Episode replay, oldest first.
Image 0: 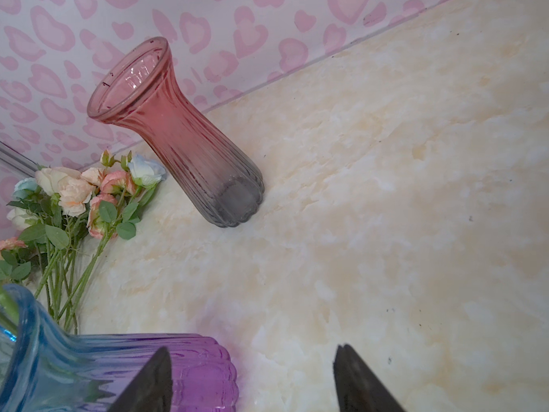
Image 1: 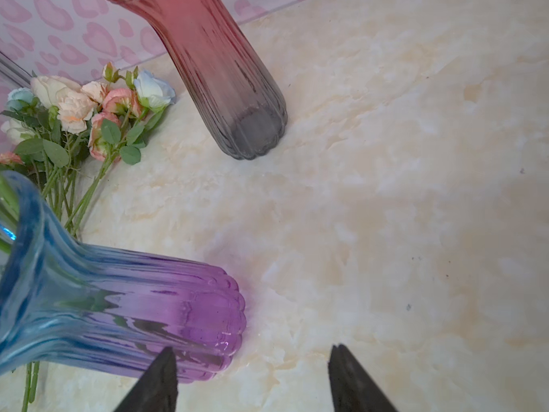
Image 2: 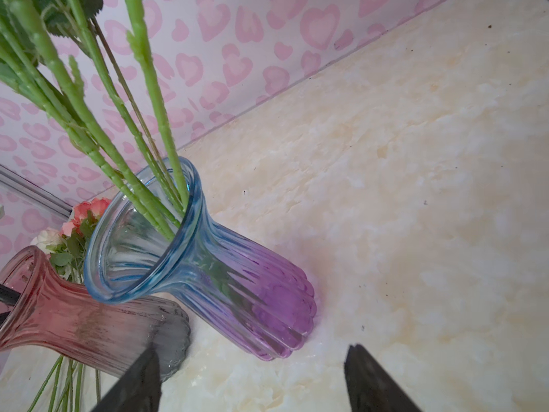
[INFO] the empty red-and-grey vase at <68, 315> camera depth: 9.9 inches
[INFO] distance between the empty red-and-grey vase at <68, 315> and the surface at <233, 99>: 19.7 inches
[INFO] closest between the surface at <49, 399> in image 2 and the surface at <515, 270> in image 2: The surface at <515, 270> in image 2
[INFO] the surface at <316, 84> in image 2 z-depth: 20.6 inches
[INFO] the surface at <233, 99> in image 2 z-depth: 24.0 inches
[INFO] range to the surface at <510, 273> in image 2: 10.1 inches
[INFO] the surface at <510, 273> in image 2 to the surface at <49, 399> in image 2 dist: 27.0 inches
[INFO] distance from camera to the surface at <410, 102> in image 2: 15.8 inches
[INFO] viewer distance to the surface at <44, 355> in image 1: 4.9 inches
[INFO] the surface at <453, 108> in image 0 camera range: 13.5 inches
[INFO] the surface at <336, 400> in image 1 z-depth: 3.5 inches
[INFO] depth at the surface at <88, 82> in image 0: 21.5 inches
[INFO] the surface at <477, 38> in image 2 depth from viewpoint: 15.9 inches
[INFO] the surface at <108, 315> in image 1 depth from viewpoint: 5.9 inches
